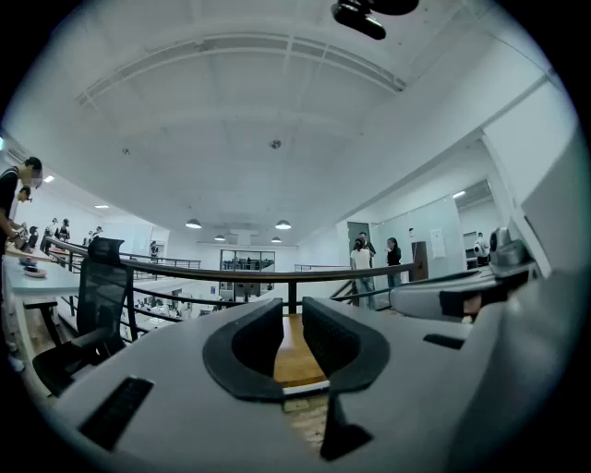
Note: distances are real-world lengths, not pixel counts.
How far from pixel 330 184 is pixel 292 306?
3700 mm

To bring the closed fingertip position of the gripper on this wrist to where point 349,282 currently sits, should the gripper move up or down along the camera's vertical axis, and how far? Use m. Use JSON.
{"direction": "down", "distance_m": 0.962}

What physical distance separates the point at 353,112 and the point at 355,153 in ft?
3.255

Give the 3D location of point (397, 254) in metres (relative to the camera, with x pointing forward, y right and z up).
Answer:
(2.567, 2.220, -0.439)

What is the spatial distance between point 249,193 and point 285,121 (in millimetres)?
2628

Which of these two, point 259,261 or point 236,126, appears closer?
point 236,126

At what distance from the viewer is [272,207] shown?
16.943 ft

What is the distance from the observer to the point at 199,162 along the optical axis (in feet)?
9.092

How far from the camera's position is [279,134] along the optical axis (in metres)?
2.366

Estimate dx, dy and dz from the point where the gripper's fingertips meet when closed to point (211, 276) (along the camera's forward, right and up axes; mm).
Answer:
(763, -591, -247)

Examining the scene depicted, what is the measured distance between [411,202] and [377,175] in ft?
7.305

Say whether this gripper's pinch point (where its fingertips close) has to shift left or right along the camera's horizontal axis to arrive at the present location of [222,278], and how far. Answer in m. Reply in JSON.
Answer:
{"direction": "left", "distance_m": 0.512}

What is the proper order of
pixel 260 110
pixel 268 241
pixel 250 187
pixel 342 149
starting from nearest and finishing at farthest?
pixel 260 110
pixel 342 149
pixel 250 187
pixel 268 241

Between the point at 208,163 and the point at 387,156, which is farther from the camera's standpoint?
the point at 208,163

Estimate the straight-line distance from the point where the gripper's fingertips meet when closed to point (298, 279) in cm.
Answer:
94.0

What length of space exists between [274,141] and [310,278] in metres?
2.030

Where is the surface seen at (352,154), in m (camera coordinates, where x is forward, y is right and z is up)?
(2.801, 1.337, 1.823)

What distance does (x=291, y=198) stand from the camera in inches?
182.53

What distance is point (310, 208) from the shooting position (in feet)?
17.503

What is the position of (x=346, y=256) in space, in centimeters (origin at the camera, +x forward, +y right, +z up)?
(389.9, 154.6, -65.3)

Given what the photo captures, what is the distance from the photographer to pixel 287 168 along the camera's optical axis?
3325 millimetres

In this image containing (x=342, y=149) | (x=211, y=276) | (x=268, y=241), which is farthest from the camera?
(x=268, y=241)

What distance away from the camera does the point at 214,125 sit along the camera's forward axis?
6.489 feet

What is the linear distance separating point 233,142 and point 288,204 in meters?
2.925

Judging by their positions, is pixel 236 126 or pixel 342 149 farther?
pixel 342 149

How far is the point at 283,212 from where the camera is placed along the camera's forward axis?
5.574 metres
